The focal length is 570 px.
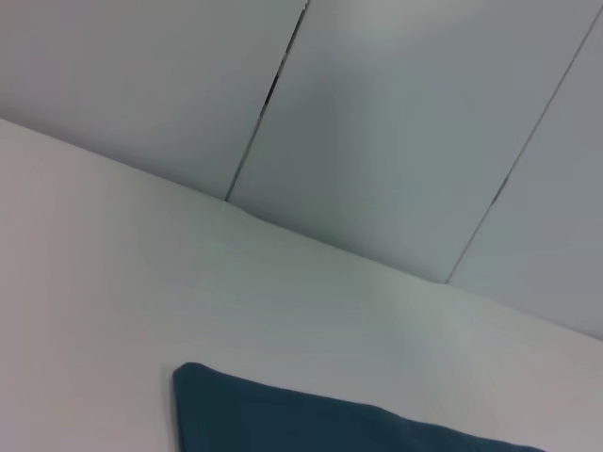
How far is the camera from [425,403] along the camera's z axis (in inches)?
21.41

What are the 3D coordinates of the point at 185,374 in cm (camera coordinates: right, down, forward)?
(-7.9, 10.4, 41.5)

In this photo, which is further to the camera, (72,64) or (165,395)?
(72,64)

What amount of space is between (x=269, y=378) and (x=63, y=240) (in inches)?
9.12

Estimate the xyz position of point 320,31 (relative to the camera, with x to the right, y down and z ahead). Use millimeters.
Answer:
(34, -265, 770)

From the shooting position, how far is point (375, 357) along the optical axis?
587mm

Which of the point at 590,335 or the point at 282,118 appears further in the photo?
the point at 590,335

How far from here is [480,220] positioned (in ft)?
2.997

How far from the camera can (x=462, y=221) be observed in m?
0.908

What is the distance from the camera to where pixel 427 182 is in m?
0.875

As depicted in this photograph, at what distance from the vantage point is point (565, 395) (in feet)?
2.364

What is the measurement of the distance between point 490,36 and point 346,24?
20.7 cm

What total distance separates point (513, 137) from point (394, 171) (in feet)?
0.617

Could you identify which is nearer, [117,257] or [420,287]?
[117,257]

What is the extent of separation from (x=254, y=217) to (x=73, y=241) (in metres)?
0.324

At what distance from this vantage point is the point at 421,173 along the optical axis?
0.868 metres

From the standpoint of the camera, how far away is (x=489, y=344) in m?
0.772
